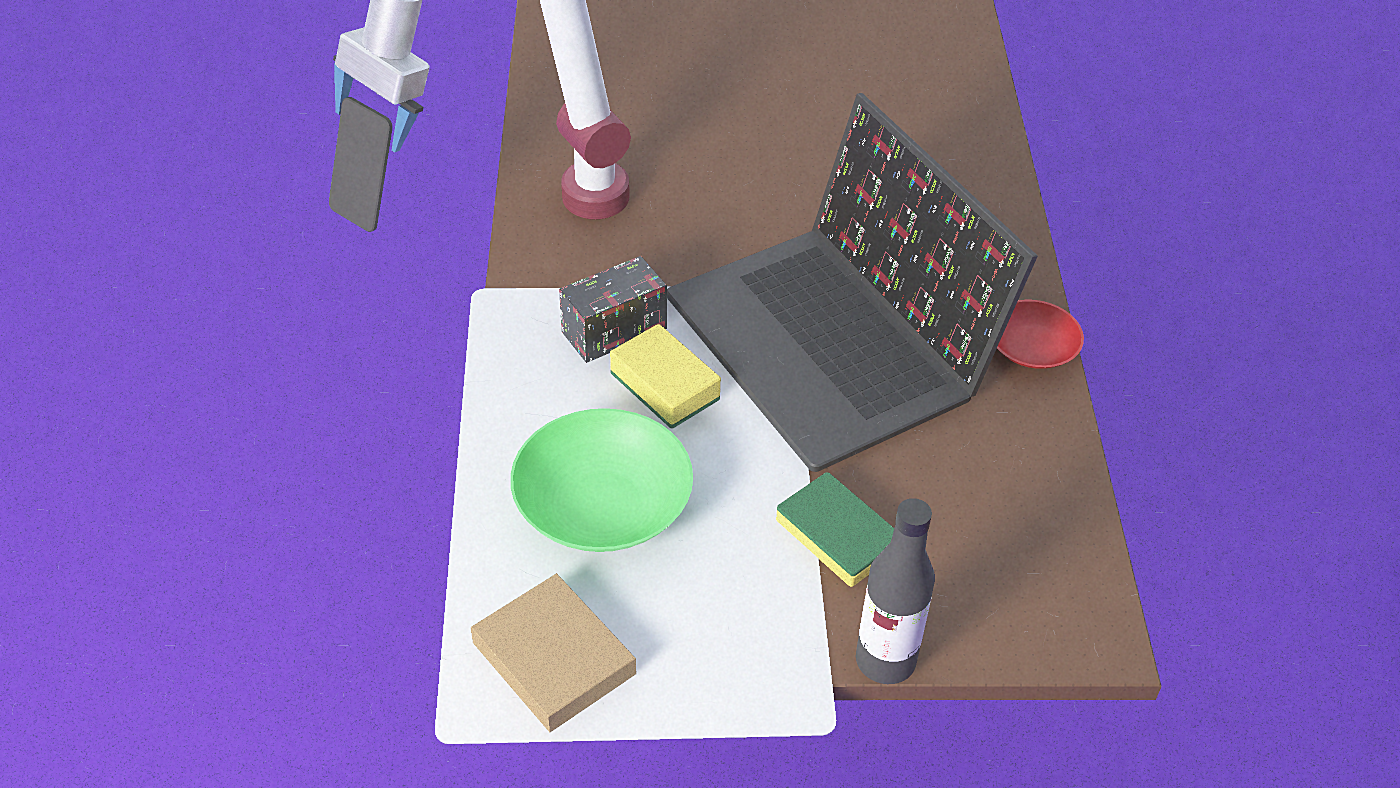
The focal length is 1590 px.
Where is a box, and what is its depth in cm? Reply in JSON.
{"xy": [553, 652], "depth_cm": 152.0}
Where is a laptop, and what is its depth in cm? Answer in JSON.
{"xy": [865, 300], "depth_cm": 188.1}
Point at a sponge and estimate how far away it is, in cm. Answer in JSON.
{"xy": [836, 527], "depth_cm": 163.6}
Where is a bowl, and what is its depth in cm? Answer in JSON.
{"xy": [1041, 335], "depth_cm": 186.2}
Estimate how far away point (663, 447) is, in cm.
169.6
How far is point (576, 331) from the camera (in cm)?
180.5
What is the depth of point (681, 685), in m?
1.532
